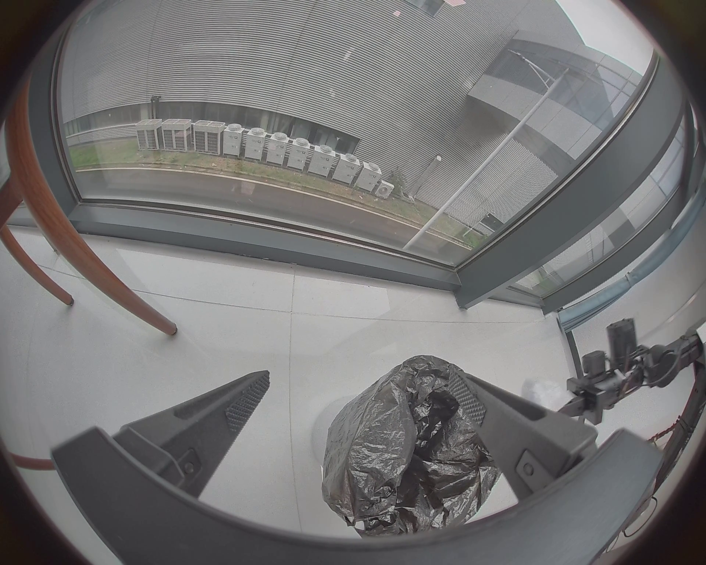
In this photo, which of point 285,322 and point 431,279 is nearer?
point 285,322

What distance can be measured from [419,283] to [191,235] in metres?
0.716

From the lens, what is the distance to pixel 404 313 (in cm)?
59.4

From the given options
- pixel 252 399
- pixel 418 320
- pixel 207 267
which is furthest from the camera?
pixel 418 320

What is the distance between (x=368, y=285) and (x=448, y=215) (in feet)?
1.087

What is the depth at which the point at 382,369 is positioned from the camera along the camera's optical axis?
1.539 feet

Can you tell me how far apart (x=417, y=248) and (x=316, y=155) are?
1.514ft

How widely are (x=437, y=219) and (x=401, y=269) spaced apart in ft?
0.639

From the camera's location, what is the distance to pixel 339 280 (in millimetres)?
549

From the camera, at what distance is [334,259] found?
0.522 m

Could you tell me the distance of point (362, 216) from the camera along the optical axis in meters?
0.527

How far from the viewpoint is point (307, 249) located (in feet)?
1.627

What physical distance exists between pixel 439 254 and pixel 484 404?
2.345 feet

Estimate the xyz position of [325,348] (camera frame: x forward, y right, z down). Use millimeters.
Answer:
(436, -66, 155)

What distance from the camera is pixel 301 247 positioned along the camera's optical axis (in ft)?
1.611

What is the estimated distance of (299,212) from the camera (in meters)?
0.495

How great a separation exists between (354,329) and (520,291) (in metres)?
1.312

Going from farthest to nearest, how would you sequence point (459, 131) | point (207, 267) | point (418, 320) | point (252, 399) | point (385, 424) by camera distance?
point (418, 320) → point (207, 267) → point (459, 131) → point (385, 424) → point (252, 399)

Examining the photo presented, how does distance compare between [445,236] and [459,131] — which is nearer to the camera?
[459,131]

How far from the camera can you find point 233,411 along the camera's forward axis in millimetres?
62

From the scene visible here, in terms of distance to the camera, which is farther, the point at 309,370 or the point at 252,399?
the point at 309,370

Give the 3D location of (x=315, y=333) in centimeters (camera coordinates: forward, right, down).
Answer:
(44.3, -9.1, 12.1)

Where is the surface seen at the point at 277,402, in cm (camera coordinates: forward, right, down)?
(33.5, -15.4, 24.4)
